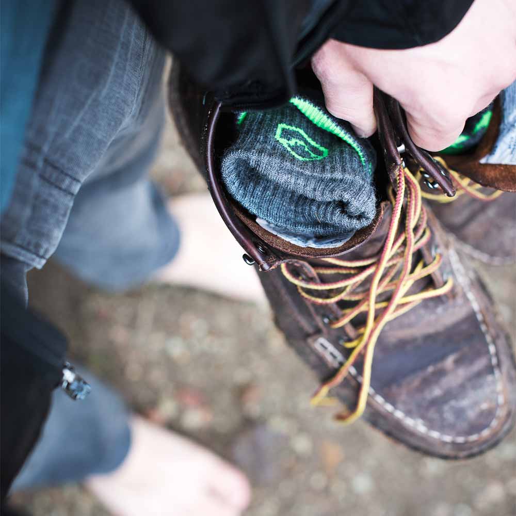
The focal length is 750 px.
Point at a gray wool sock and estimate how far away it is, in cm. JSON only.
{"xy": [302, 174], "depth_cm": 37.4}
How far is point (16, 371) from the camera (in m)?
0.334
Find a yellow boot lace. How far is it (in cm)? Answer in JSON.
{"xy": [382, 284], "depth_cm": 42.7}
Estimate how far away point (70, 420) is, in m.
0.620
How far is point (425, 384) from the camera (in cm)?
47.1
